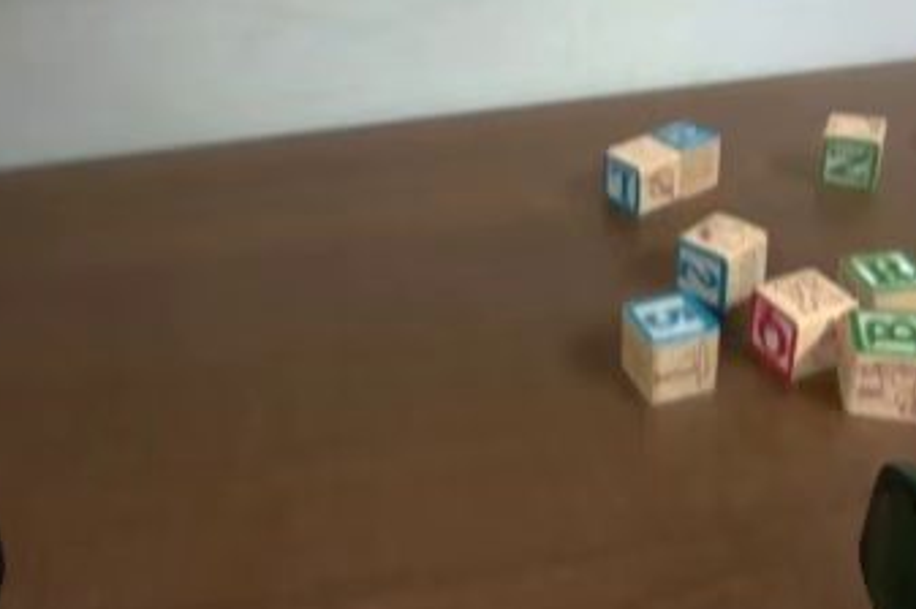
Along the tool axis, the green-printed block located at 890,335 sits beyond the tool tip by 212 millimeters.
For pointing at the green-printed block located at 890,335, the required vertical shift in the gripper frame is down.
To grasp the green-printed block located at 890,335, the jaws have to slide right.
